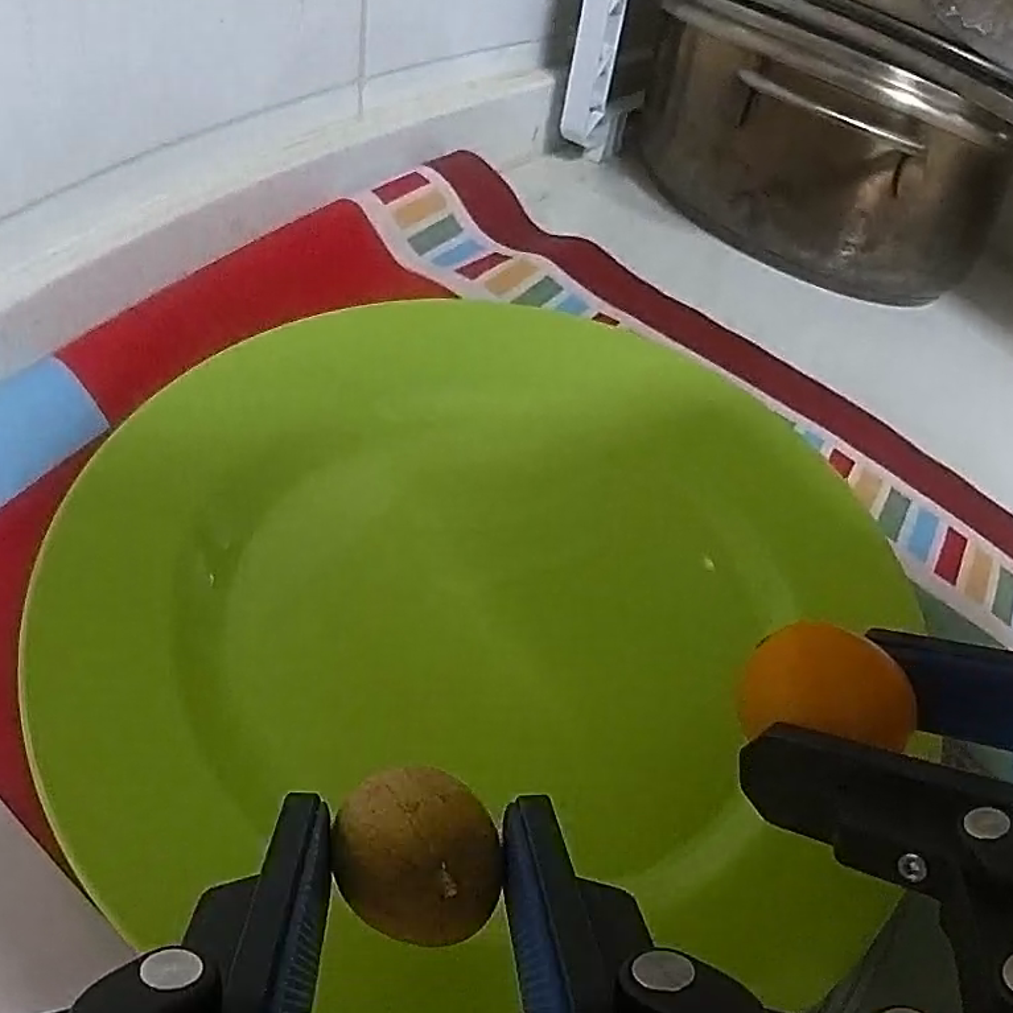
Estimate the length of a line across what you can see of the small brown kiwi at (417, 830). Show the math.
Actual size ≈ 2.7 cm
Endpoints: (415, 765), (423, 947)
Size in the image = √((423 − 415)² + (947 − 765)²) = 182 px
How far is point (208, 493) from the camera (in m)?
0.197
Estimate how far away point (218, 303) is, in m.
0.240
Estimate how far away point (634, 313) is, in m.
0.280
